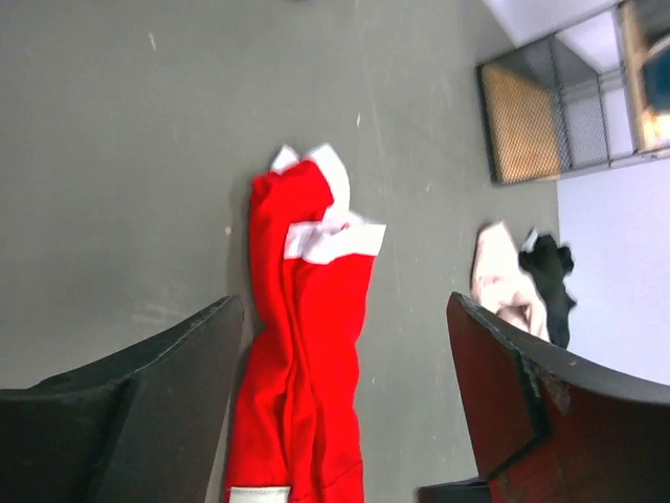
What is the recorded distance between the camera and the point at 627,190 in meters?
0.750

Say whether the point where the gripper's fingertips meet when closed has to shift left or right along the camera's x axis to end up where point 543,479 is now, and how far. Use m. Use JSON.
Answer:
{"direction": "right", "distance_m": 0.035}

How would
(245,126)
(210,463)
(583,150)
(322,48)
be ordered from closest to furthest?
(210,463), (245,126), (322,48), (583,150)

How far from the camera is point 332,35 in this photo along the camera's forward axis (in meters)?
0.328

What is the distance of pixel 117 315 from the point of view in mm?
193

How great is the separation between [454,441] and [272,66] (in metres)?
0.380

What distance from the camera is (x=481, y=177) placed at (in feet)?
1.687

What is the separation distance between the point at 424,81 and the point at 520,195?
0.280m

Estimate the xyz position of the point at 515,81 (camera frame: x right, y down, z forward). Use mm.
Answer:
(243, -237, 562)

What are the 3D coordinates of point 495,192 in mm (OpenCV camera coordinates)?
(208, -80, 545)

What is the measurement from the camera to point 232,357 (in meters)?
0.129

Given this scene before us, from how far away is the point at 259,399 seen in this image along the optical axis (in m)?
0.220

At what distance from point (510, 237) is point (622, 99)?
0.352 metres

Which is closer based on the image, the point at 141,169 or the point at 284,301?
the point at 141,169

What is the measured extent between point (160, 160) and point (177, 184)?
15 mm

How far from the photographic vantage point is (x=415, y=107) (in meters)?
0.413

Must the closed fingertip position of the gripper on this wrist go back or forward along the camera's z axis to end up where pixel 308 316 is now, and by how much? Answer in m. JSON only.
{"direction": "forward", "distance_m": 0.084}

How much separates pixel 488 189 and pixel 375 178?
0.787 ft

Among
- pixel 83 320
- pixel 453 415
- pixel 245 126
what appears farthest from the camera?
pixel 453 415

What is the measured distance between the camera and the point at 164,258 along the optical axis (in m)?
0.212

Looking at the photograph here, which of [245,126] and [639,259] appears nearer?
[245,126]

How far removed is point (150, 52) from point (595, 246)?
0.814 meters

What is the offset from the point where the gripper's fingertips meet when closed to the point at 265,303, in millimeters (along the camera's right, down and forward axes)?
(-43, 10, 83)

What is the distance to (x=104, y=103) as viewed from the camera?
0.197 m

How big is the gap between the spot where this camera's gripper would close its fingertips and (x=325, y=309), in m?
0.099

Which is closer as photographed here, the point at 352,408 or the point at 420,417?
the point at 352,408

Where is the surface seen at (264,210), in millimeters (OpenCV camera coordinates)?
(-44, -24, 238)
